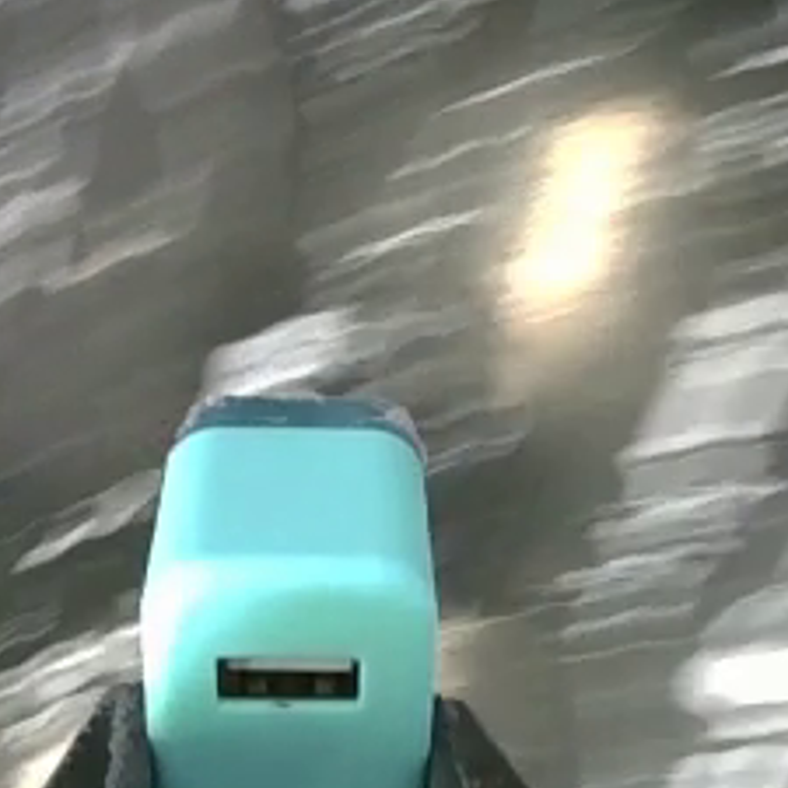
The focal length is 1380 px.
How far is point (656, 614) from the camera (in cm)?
28.7
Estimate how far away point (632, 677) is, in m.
0.293
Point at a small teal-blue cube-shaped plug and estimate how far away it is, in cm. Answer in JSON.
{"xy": [288, 618], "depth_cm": 11.7}
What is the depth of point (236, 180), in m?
0.318
